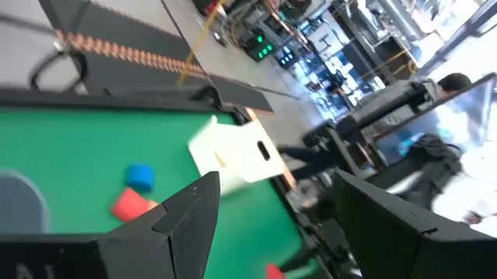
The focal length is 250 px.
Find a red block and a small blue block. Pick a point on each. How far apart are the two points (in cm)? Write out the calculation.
Red block: pixel (130, 208), depth ~ 30.7 cm
Small blue block: pixel (138, 180), depth ~ 34.0 cm
Difference across the image ~ 2.9 cm
Depth difference = 34.0 - 30.7 = 3.3 cm
Straight-line distance = sqrt(difference across the image**2 + depth difference**2) = sqrt(2.9**2 + 3.3**2) = 4.4 cm
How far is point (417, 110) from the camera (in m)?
1.066
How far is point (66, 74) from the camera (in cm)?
134.1
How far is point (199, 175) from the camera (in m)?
0.472
